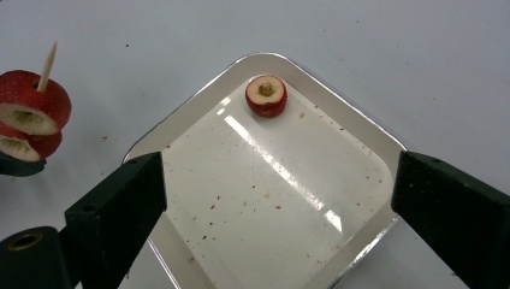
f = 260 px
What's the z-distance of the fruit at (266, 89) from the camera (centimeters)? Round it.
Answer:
19
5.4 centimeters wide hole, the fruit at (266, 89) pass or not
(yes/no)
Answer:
Yes
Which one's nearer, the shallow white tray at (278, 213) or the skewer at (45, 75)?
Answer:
skewer
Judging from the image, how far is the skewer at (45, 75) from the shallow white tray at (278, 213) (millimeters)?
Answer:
143
